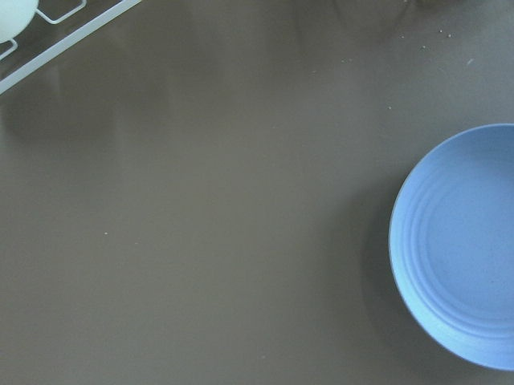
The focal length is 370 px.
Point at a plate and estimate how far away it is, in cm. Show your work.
Pixel: (452, 226)
Edges: (451, 137), (451, 351)
Size in pixels = 351 − 137 = 214 px
True size ≈ 19.7 cm
Depth = focal length × true size / size in pixels = 370 × 19.7 / 214 = 34.1 cm
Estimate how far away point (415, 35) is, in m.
0.394
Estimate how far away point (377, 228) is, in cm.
37.6
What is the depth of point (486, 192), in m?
0.371
